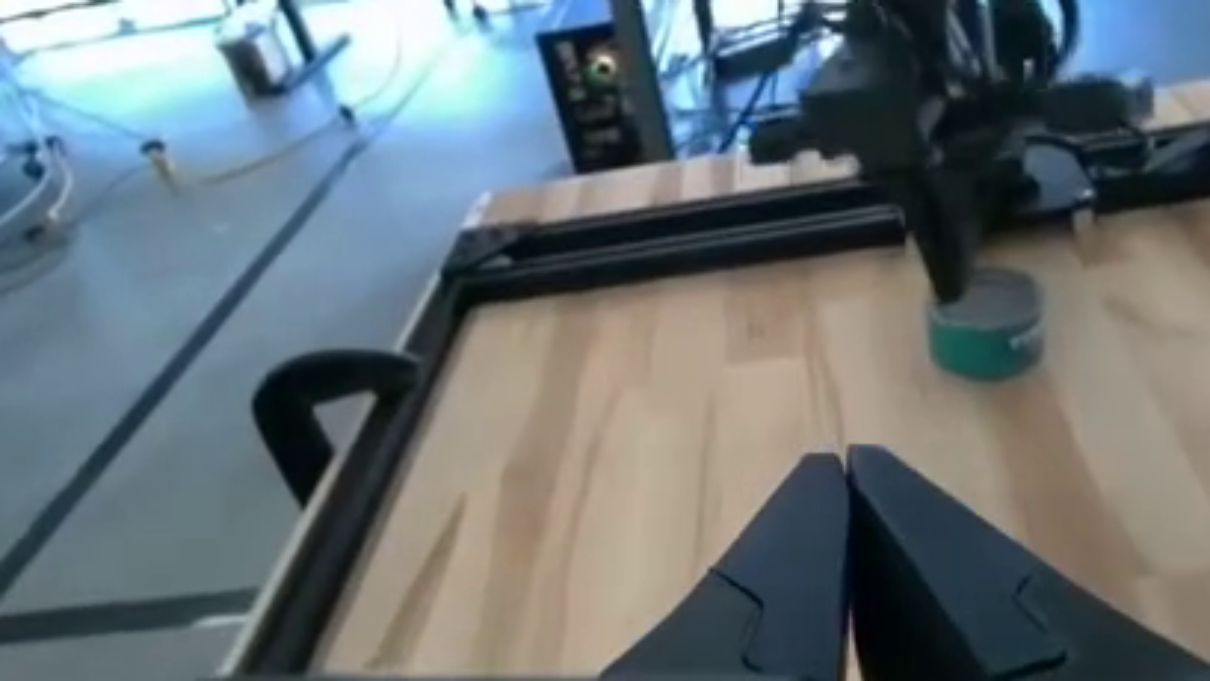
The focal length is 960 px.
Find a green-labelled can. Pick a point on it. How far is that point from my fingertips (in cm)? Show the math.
Where the fingertips would meet: pixel (838, 490), depth ≈ 11.0 cm
Green-labelled can: pixel (986, 327), depth ≈ 50.2 cm
Ahead = object depth − fingertip depth = 50.2 − 11.0 = 39.2 cm
Right of the fingertips ≈ 11.4 cm
Down from the fingertips ≈ -1.7 cm
Total distance = √(ahead² + right² + down²) = √(39.2² + 11.4² + (-1.7)²) = 40.9 cm
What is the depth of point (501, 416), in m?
0.557
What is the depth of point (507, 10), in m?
4.542
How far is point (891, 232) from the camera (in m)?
0.638
